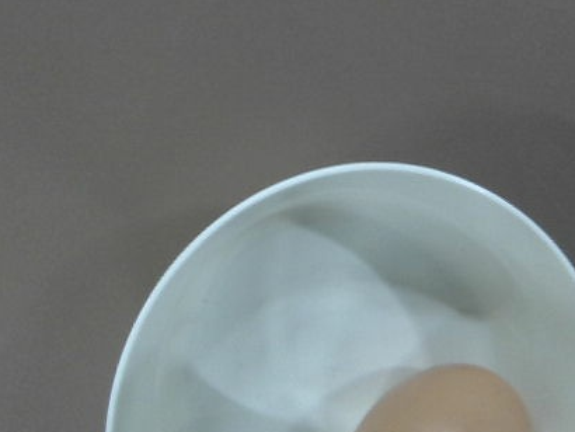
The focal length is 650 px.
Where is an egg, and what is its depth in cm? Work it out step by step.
Position in the image: (441, 414)
Opposite edges: (372, 408), (526, 408)
Size in the image = 526 - 372 = 154 px
True size ≈ 4.0 cm
Distance = focal length * true size / size in the image = 650 * 4.0 / 154 = 16.9 cm
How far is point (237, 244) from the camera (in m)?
0.183
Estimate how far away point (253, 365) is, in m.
0.183
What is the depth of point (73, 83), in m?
0.184
